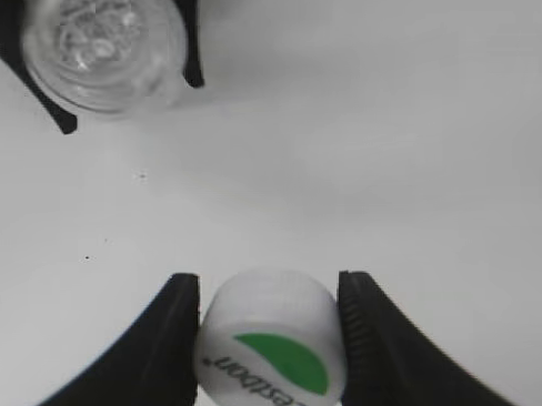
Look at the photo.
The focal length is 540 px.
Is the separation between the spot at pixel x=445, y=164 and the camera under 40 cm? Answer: yes
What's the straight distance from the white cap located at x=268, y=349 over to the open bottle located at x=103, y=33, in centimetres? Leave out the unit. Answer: 14.4
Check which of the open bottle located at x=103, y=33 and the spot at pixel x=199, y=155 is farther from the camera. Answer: spot at pixel x=199, y=155
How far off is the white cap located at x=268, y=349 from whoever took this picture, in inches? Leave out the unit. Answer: 3.8
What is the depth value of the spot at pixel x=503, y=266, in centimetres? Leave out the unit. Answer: 35.8
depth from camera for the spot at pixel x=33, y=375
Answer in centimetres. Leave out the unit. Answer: 30.9
